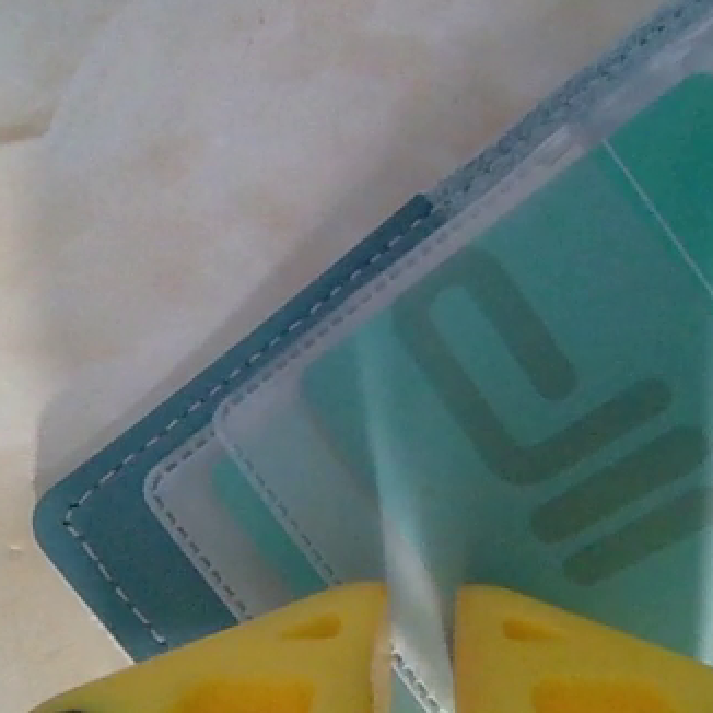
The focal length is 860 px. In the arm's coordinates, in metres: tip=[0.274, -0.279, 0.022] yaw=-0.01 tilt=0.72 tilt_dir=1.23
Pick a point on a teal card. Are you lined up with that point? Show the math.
Teal card: pixel (692, 438)
Where the gripper would land if lowered vertically: (423, 627)
Offset right in the picture ≈ 0.026 m
Offset up in the picture ≈ 0.020 m
Picture right, in the arm's axes = (cos(yaw), sin(yaw)) = (cos(-0.01), sin(-0.01)) = (1.000, -0.010)
Picture up, in the arm's axes = (-sin(yaw), cos(yaw)) = (0.010, 1.000)
Move = offset right * picture right + offset up * picture up = 0.026 * (1.000, -0.010) + 0.020 * (0.010, 1.000) = (0.026, 0.020) m
New position = tip + move = (0.274, -0.279) + (0.026, 0.020) = (0.300, -0.259) m
Length of the move = sqrt(0.026^2 + 0.020^2) = 0.033 m
Lined up (within 0.02 m)? 0.033 >= 0.02, so no
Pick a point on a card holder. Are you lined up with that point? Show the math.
Card holder: pixel (106, 547)
Where the gripper would land if lowered vertically: (423, 627)
Offset right in the picture ≈ -0.034 m
Offset up in the picture ≈ 0.008 m
Picture right, in the arm's axes = (cos(yaw), sin(yaw)) = (cos(-0.01), sin(-0.01)) = (1.000, -0.010)
Picture up, in the arm's axes = (-sin(yaw), cos(yaw)) = (0.010, 1.000)
Move = offset right * picture right + offset up * picture up = -0.034 * (1.000, -0.010) + 0.008 * (0.010, 1.000) = (-0.034, 0.008) m
New position = tip + move = (0.274, -0.279) + (-0.034, 0.008) = (0.240, -0.271) m
Length of the move = sqrt((-0.034)^2 + 0.008^2) = 0.035 m
Lined up (within 0.02 m)? 0.035 >= 0.02, so no
